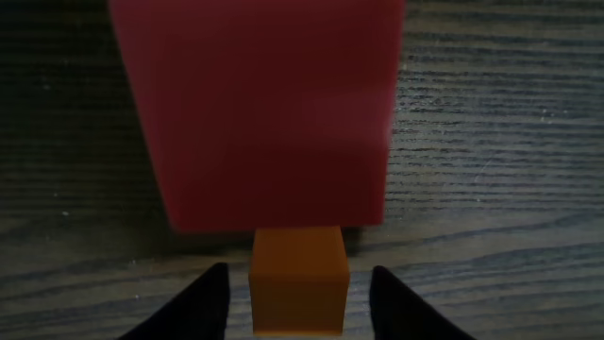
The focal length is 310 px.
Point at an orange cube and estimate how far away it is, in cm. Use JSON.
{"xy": [298, 272], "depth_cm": 7.8}
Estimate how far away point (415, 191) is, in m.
0.095
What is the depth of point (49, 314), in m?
0.119
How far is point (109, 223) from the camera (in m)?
0.099
